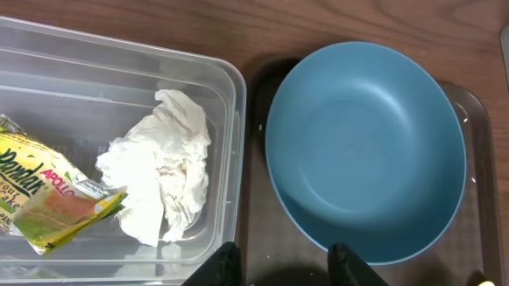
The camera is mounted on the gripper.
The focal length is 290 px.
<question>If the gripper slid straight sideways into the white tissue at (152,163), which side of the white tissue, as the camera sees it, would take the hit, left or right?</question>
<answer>right</answer>
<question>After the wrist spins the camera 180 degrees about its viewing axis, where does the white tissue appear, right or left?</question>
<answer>right</answer>
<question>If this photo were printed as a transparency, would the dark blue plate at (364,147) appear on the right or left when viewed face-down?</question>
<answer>left</answer>
